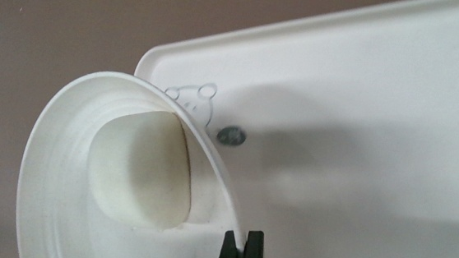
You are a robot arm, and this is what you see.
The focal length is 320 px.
The bun @ 139,168 measures 0.056 metres across.
Comparing the plate @ 57,222 with the bun @ 139,168, the object at greater depth is the plate.
In this image, the depth of the tray @ 370,140 is roughly 0.205 metres.
The actual distance between the bun @ 139,168 and the tray @ 370,140 is close to 0.141 metres.
